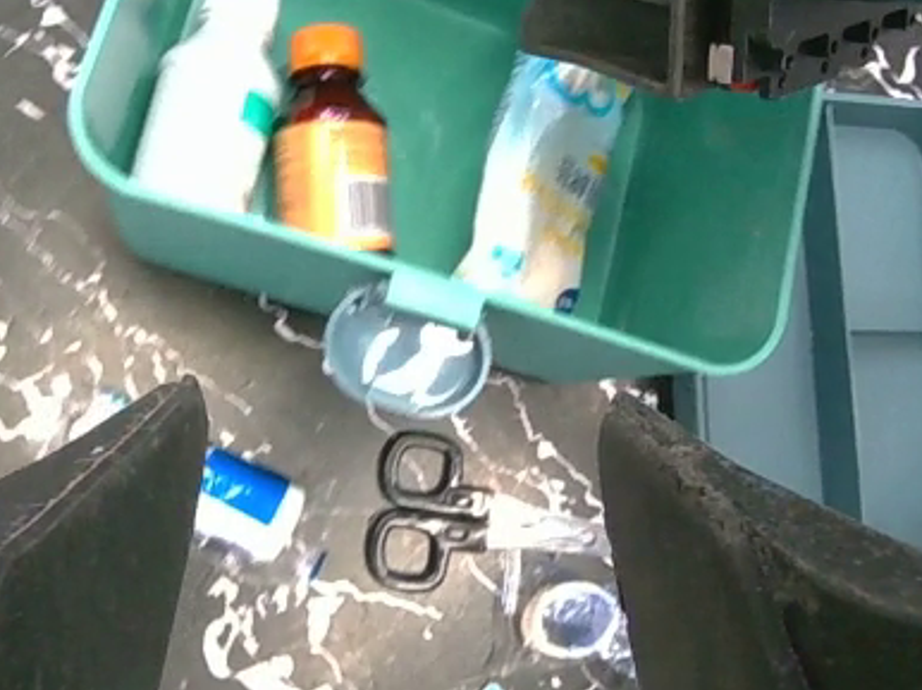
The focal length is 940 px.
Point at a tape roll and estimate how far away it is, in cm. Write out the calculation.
Pixel: (569, 617)
Edge pixels: (566, 581), (574, 657)
Apparent size = sqrt((574 - 566)^2 + (657 - 581)^2) = 76 px
Actual size: about 2.8 cm
Depth = focal length * actual size / apparent size = 940 * 2.8 / 76 = 34.6 cm
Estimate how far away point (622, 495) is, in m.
0.134
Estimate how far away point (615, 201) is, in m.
0.413
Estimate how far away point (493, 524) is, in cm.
37.8
